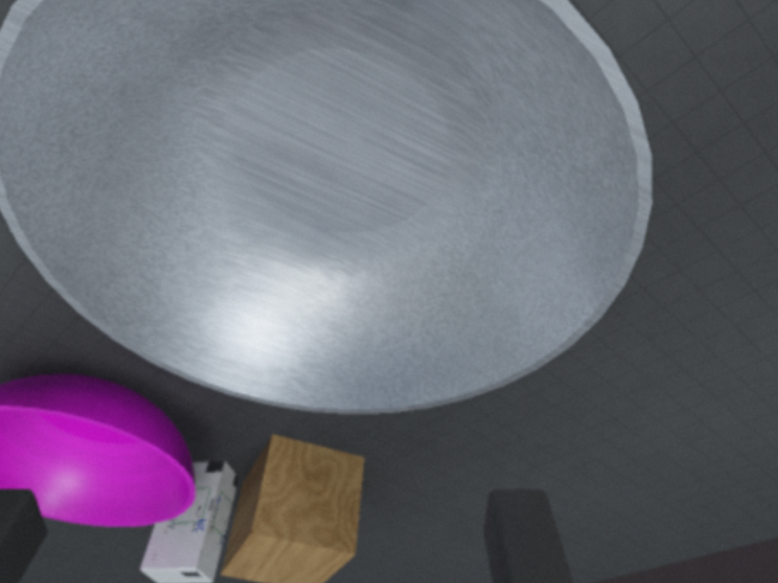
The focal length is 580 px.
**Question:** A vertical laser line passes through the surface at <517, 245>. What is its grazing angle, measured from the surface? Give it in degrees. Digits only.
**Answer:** 44

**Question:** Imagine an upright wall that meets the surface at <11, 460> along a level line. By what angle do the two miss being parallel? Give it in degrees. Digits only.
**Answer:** 35

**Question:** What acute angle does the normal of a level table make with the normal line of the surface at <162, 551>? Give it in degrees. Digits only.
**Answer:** 90

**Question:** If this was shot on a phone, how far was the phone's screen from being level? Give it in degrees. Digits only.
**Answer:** 48

